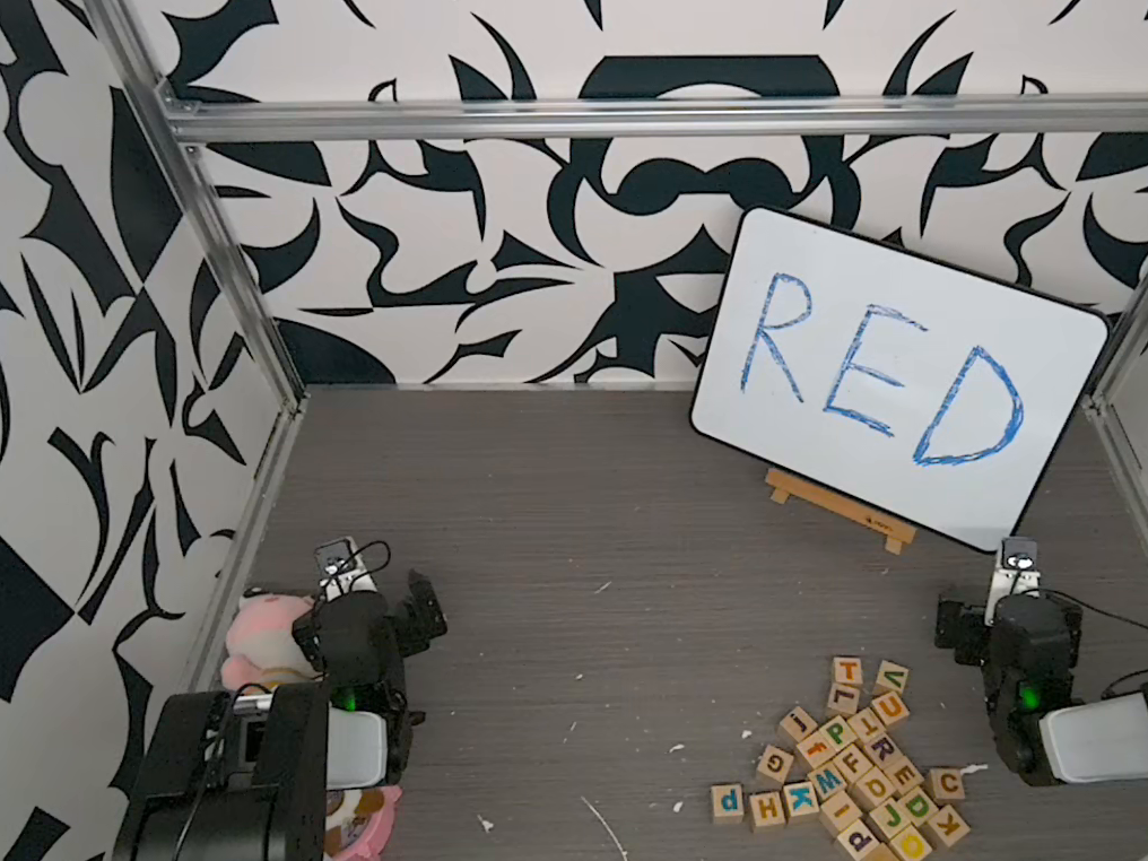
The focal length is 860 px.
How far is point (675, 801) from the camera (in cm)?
86.6
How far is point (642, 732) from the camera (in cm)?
91.3
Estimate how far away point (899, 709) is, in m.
0.90
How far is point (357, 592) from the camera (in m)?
0.77
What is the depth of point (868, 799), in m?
0.84
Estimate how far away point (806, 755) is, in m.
0.87
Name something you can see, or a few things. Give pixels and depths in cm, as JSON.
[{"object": "wooden block letter J", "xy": [892, 817], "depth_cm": 83.2}, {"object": "wooden block letter H", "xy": [766, 807], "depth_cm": 83.5}, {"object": "wooden block letter G", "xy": [773, 766], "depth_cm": 85.9}]
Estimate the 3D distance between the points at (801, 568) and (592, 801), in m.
0.37
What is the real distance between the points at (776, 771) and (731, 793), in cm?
5.2
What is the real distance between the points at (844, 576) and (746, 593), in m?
0.12
